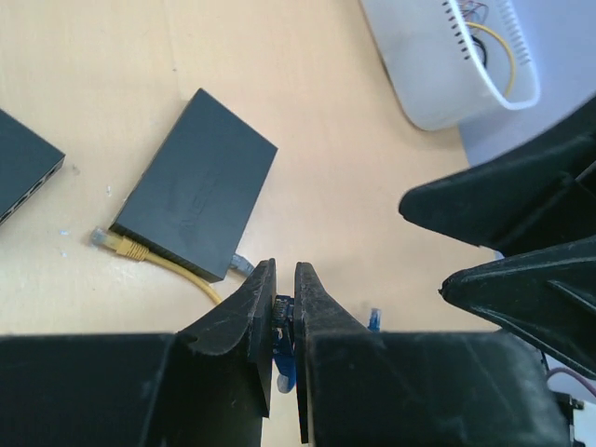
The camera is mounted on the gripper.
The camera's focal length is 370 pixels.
Question: What's the distance to the spot at pixel (190, 209) from the camera position?
Answer: ~309 millimetres

Question: What distance is the spot at pixel (38, 212) from the camera at?
Answer: ~261 millimetres

Question: Could you estimate how far the spot at pixel (134, 85) is from the camera?
Answer: ~330 millimetres

